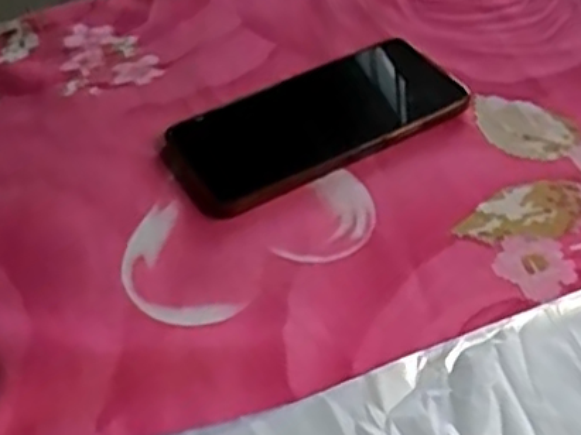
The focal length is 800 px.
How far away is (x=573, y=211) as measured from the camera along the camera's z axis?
0.398 m

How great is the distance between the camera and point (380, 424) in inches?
12.60

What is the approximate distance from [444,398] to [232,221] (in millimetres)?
144

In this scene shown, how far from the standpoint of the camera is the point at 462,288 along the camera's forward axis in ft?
1.219

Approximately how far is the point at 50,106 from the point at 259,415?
0.845ft

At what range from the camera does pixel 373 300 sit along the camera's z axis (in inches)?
14.55

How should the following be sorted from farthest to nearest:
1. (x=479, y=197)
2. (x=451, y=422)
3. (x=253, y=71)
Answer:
(x=253, y=71) > (x=479, y=197) > (x=451, y=422)

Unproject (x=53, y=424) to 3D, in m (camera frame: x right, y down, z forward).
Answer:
(-0.100, 0.088, 0.340)

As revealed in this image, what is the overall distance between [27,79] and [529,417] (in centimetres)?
36.4

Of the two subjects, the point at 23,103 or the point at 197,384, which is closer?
the point at 197,384

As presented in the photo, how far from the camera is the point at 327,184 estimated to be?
0.421m

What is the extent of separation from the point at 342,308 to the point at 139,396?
0.098m

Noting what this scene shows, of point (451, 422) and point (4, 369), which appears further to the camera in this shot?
point (4, 369)

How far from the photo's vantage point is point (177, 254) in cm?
39.6

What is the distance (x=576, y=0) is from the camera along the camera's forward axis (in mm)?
523

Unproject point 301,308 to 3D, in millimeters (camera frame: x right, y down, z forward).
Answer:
(5, 42, 368)

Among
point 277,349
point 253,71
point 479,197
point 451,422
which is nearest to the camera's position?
point 451,422

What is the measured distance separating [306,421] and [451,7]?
0.318 meters

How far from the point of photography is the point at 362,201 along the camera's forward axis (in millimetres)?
412

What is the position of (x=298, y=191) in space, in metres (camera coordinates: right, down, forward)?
(0.005, -0.014, 0.419)

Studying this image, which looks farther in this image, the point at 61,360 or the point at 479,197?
the point at 479,197

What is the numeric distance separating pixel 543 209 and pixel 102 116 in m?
0.257

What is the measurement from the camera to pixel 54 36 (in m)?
0.528
